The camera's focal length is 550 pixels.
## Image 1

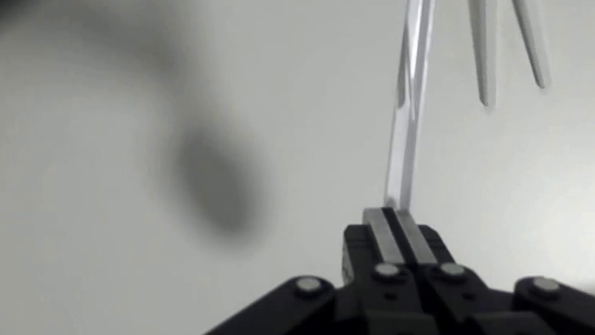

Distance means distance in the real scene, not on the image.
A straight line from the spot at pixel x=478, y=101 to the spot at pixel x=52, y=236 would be 8.3 inches long.
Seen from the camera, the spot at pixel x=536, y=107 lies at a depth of 10.2 inches.
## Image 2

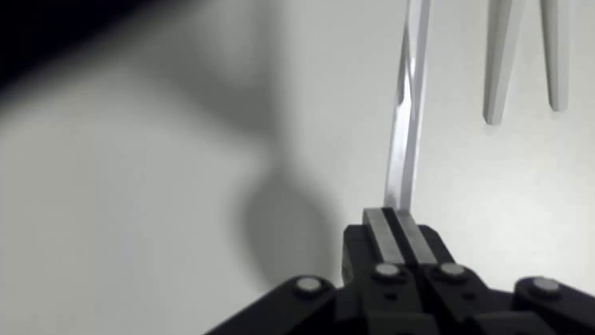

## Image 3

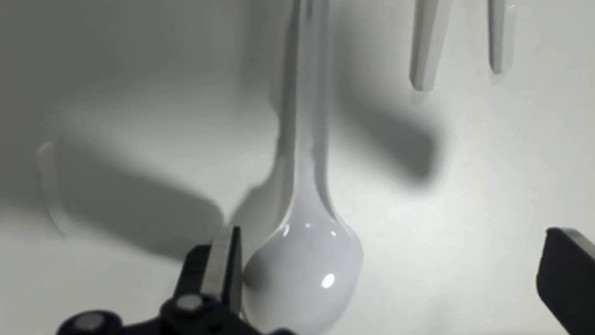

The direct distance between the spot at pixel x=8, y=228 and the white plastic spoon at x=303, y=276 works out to 3.4 inches.
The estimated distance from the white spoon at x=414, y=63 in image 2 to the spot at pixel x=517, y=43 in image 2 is 1.5 inches.
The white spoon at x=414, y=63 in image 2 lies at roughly 7.9 inches from the camera.
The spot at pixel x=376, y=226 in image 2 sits 6.1 inches from the camera.
